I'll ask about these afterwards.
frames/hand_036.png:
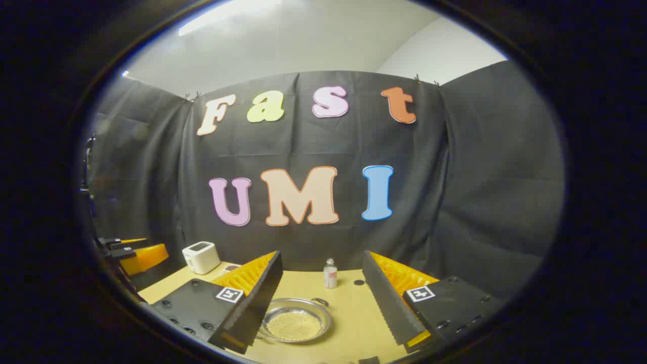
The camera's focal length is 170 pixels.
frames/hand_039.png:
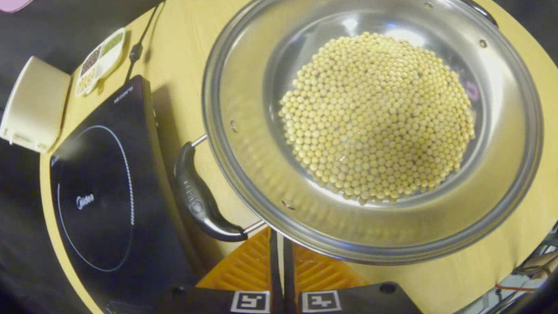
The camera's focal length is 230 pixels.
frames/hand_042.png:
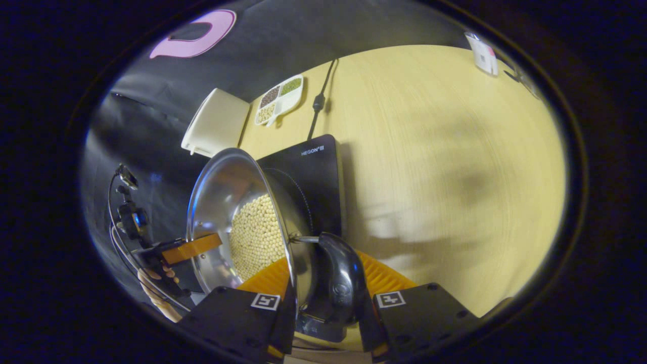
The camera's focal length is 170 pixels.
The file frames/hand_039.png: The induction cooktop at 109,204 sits 180 mm from the camera.
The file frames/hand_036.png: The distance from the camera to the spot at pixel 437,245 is 731 mm.
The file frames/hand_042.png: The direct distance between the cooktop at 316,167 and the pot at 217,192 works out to 179 mm.
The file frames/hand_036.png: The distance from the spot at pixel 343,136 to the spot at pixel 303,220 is 529 mm.
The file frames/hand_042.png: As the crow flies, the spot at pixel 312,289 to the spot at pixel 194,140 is 440 mm.
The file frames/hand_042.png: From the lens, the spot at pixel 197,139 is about 307 mm away.
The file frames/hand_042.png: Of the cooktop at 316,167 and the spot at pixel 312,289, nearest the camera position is the spot at pixel 312,289.
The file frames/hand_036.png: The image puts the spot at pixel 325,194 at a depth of 801 mm.
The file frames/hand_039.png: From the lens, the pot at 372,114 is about 188 mm away.
